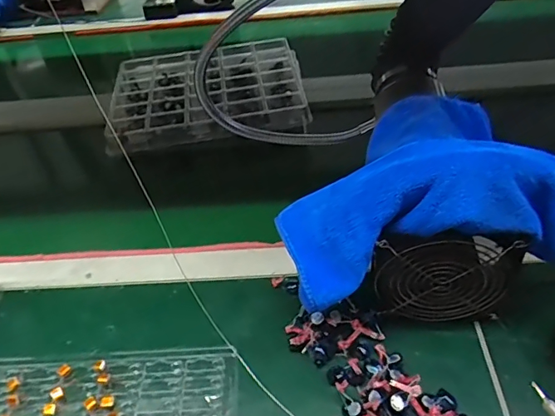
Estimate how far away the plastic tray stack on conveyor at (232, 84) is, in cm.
77.1
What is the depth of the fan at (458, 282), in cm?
42.8
